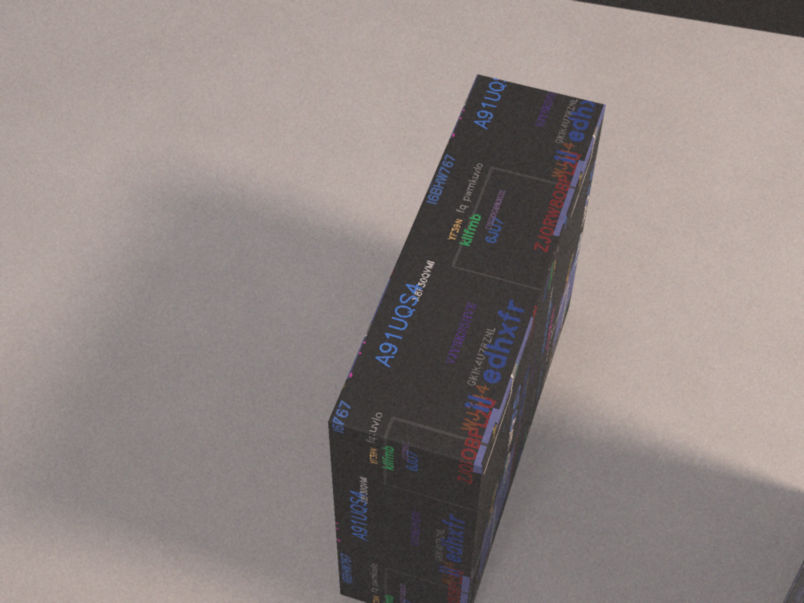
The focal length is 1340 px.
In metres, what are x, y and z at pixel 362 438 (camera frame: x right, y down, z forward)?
(-0.015, 0.051, 0.502)

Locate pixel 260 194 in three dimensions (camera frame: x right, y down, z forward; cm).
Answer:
(-8.1, -6.2, 77.1)

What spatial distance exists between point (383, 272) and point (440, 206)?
17.9 cm

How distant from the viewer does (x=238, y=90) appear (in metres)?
0.821

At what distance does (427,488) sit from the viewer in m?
0.516

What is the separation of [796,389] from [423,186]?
23.6cm

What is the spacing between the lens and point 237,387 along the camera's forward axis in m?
0.693

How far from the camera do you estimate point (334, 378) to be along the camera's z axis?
0.696 m

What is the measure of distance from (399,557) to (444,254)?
132mm

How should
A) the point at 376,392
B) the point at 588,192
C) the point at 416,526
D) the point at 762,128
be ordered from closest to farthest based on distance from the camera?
the point at 376,392, the point at 416,526, the point at 588,192, the point at 762,128

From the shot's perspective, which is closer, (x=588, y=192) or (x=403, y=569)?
(x=403, y=569)

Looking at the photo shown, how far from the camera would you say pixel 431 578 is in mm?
578

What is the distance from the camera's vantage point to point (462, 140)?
585 millimetres

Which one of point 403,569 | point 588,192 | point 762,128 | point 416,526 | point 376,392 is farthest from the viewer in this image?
point 762,128

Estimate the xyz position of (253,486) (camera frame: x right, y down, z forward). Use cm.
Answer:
(-7.3, 9.1, 65.8)

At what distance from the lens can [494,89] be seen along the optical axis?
0.604 m

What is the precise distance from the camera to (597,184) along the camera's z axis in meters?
0.778

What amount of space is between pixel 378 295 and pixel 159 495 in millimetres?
161

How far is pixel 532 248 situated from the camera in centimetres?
55.0

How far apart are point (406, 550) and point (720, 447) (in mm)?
194

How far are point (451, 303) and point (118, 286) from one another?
264mm

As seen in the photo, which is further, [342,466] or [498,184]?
[498,184]

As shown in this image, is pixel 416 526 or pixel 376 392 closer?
pixel 376 392
